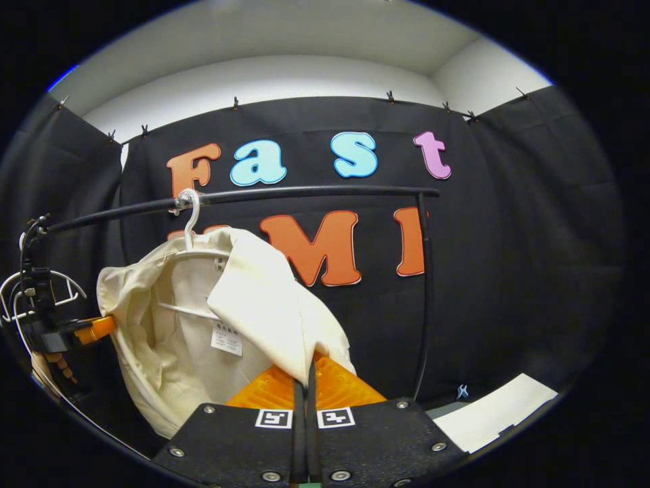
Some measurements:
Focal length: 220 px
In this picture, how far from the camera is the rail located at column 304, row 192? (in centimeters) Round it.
Depth: 32 centimeters.
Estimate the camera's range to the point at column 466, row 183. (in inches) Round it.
Looks like 37 inches.
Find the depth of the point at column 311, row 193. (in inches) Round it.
Roughly 13 inches.
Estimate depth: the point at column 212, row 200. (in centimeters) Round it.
Roughly 27 centimeters from the viewpoint.
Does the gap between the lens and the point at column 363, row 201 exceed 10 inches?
Yes
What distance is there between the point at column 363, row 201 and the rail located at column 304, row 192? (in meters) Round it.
About 0.57 meters, straight-line.
